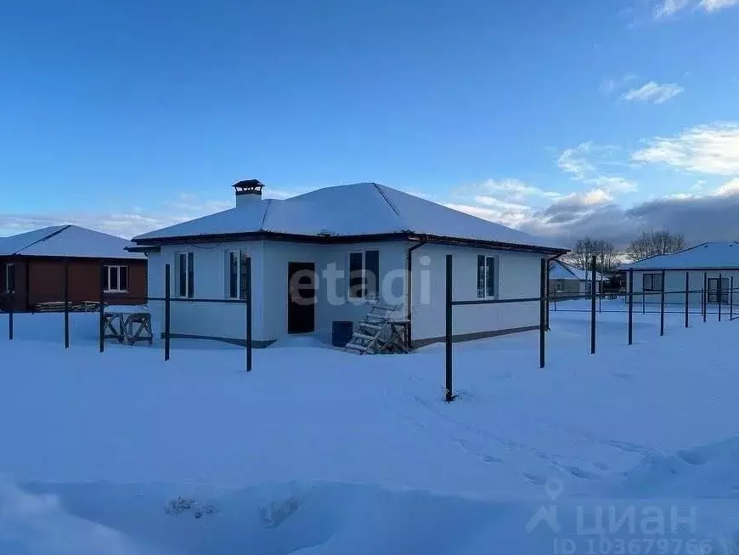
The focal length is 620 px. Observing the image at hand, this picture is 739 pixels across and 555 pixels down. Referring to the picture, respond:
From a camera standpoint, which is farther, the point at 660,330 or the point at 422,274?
the point at 660,330

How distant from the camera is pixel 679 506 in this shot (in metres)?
3.79

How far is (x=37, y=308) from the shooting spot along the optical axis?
26.4 m

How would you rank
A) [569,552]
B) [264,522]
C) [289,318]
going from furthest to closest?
[289,318]
[264,522]
[569,552]

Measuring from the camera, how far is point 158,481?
16.1ft

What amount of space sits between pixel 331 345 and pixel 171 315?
4.69 metres

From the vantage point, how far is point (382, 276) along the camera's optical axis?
14.8m

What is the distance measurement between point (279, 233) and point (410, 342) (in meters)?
3.99

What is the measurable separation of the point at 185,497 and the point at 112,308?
1231 cm

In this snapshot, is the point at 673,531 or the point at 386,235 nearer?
the point at 673,531

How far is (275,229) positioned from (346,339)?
307cm

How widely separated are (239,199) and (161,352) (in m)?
6.55

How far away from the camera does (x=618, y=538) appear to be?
3434 millimetres

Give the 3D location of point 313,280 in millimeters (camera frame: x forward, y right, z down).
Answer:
(15693, -1421, 87)

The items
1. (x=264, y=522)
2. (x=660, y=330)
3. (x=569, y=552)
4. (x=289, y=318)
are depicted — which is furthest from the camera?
(x=660, y=330)

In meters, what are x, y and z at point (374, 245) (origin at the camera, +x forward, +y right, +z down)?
(14.95, 0.11, -0.78)

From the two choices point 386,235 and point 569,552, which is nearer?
point 569,552

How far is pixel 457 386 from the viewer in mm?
9034

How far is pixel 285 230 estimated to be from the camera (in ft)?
47.7

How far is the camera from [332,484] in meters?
4.70

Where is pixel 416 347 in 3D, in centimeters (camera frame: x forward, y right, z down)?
(1484, 114, 168)

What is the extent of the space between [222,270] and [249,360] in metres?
5.19

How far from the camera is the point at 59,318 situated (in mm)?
22495
